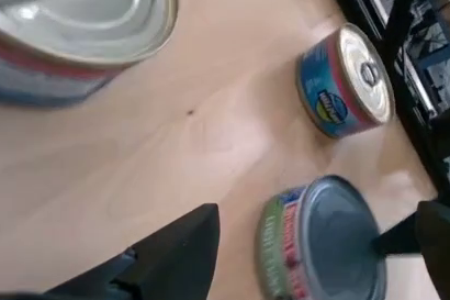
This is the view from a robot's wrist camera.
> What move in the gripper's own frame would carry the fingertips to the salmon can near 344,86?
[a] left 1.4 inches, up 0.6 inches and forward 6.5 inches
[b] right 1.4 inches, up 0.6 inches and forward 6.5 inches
[b]
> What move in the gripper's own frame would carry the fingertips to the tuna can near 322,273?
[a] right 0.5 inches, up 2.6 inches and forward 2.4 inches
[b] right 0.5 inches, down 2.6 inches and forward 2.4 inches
[b]
